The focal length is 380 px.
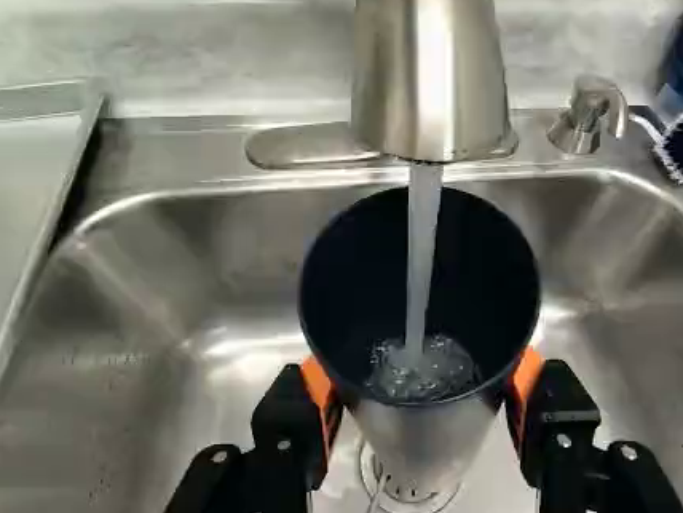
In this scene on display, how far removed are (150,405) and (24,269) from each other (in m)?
0.18

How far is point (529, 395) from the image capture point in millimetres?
129

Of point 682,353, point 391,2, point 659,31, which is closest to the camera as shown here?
point 391,2

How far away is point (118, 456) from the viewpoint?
14.22 inches

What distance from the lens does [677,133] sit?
308 mm

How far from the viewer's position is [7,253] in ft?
1.07

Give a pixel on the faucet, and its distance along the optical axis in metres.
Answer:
[431,40], 0.110 metres

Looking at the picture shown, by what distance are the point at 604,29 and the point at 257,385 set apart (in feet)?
1.74

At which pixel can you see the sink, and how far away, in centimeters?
(136, 438), 38.6 centimeters

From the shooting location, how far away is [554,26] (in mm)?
358

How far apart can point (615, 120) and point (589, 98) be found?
0.149 feet

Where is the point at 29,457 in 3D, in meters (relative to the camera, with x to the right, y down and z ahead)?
(-0.200, 0.132, 0.282)

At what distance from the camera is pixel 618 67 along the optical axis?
0.38 m

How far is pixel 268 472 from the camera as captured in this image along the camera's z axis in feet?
0.39

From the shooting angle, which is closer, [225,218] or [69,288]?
[69,288]

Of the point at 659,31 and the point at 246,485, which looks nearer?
the point at 246,485

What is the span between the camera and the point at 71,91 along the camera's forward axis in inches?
16.32

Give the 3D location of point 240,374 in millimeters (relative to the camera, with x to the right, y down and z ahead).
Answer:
(-111, 135, 457)

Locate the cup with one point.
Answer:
(422, 448)

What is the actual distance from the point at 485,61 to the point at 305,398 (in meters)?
0.12
